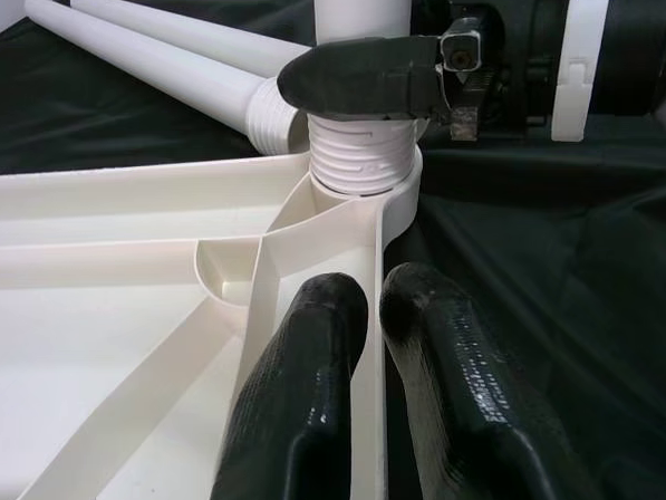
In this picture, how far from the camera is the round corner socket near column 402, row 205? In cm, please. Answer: 23.4 centimetres
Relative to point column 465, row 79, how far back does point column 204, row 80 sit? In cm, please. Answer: 17.4 centimetres
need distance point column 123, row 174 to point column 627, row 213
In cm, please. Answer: 28.4 centimetres
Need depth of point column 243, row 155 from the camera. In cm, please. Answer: 33.6 centimetres
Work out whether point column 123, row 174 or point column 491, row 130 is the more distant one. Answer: point column 123, row 174
